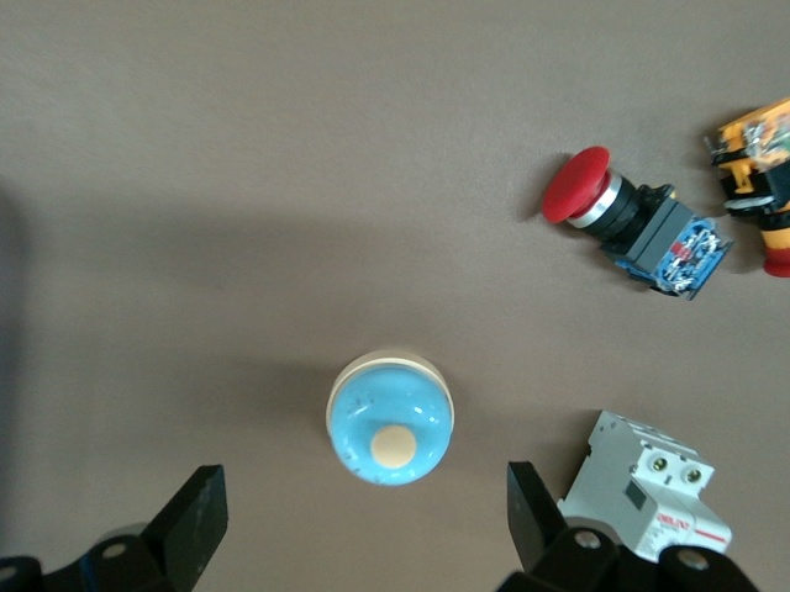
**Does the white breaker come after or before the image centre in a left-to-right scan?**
after

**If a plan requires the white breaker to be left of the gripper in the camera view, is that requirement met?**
no

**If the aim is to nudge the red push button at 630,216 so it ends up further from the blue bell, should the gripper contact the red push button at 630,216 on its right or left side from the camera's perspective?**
left

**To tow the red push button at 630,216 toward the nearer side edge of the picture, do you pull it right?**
yes

